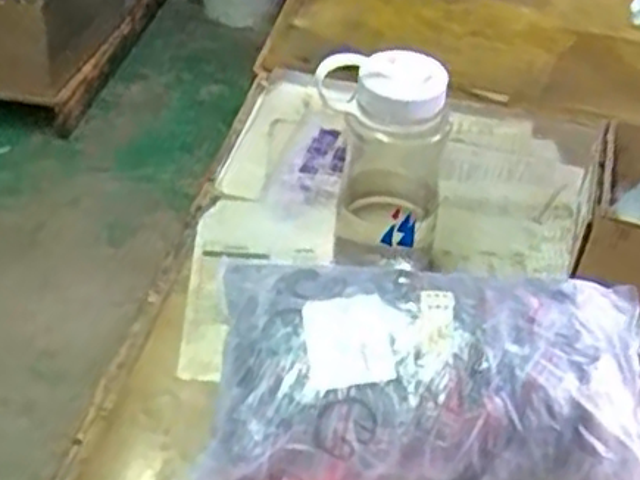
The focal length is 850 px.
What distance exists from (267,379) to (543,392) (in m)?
0.169

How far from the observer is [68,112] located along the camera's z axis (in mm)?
2278

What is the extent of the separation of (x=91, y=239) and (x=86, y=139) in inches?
11.61

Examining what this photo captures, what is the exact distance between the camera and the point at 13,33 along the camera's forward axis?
208.6 centimetres

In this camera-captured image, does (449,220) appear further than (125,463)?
Yes

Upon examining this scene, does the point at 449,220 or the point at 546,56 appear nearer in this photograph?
the point at 449,220

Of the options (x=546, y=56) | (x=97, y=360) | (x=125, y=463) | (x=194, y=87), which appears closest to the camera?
(x=125, y=463)

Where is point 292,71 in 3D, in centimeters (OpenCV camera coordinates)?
(-3.1, -18.9, 95.0)

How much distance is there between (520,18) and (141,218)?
118.9cm

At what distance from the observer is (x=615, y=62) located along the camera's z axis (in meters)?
1.031

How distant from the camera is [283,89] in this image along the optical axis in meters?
0.938

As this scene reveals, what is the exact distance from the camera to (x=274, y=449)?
501 millimetres

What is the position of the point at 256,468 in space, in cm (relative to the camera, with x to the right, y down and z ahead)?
(-3.7, 13.5, 50.1)

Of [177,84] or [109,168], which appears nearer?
[109,168]

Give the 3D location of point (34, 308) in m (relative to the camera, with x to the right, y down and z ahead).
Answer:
(-0.666, 0.160, 1.991)

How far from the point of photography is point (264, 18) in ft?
8.105

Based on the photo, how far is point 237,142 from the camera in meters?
0.857

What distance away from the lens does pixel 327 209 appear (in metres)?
0.779

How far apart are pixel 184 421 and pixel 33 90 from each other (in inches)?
68.74

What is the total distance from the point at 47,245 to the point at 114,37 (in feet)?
2.541

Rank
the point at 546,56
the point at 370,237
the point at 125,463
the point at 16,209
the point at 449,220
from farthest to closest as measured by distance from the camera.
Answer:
the point at 16,209
the point at 546,56
the point at 449,220
the point at 370,237
the point at 125,463

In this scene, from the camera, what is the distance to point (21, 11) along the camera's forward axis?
2050 millimetres

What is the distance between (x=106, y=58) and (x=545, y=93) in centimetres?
173.8
